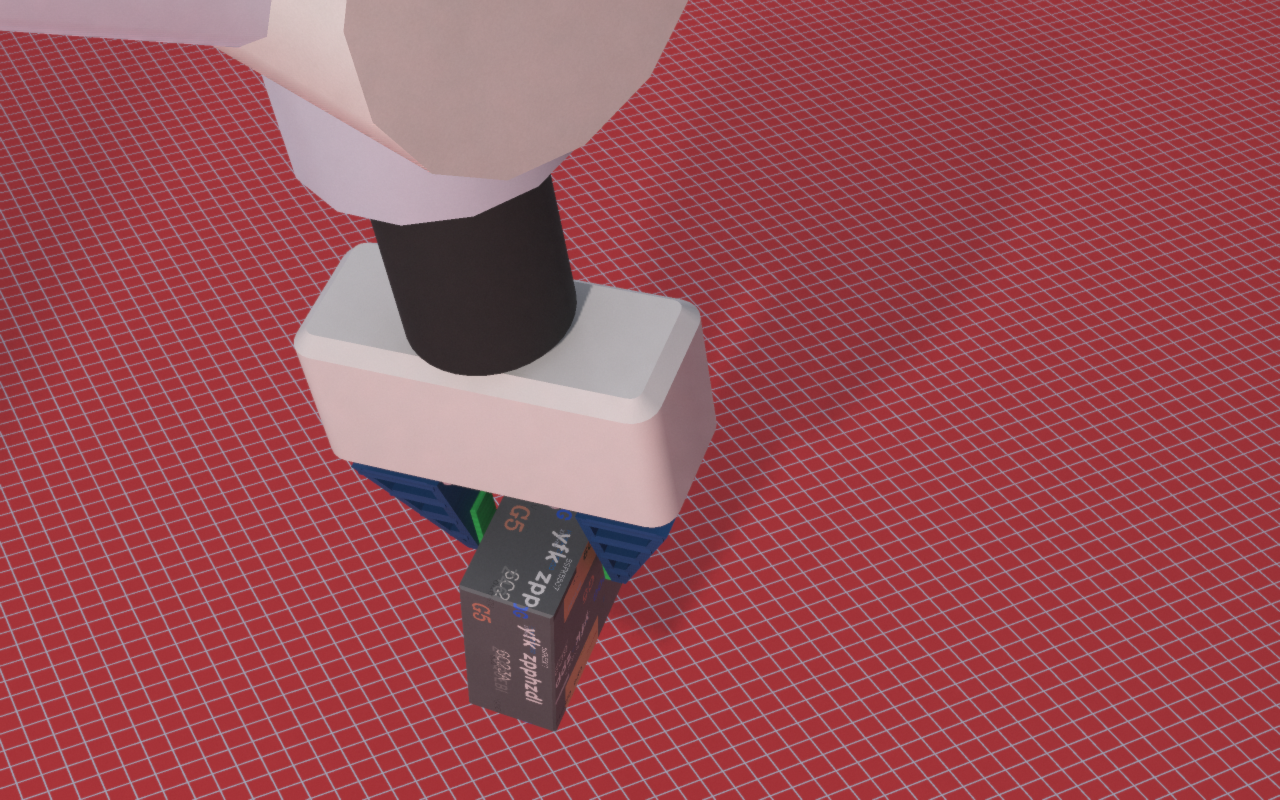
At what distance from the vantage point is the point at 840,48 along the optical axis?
1.22 meters

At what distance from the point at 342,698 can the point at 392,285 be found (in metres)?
0.26

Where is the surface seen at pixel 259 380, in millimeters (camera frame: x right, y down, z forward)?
(-168, -9, 950)

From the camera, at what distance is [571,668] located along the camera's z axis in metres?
0.68

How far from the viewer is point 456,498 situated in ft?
2.14

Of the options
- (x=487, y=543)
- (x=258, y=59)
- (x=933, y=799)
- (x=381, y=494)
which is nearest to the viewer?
(x=258, y=59)

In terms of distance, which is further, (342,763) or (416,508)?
(342,763)

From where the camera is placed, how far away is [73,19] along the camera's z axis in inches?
16.64

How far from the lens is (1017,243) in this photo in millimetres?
1045

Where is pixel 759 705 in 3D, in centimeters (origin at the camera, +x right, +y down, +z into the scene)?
(4.3, 11.1, 78.5)

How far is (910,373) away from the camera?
37.64 inches

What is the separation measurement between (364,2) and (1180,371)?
612 mm

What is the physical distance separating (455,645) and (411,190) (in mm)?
337

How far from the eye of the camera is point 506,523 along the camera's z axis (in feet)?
2.12

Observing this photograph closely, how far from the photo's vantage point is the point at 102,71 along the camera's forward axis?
1190 mm

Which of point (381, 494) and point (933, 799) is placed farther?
point (381, 494)

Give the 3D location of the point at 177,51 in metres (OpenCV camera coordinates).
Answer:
(-0.260, -0.196, 1.210)

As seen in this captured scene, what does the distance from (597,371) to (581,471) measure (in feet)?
0.11

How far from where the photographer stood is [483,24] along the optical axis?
0.45 meters

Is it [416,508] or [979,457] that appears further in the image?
[979,457]

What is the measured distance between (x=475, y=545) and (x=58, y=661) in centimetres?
21.4

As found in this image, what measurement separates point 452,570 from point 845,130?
402 mm

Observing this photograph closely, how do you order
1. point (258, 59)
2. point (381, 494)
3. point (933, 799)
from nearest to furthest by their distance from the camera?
point (258, 59), point (933, 799), point (381, 494)
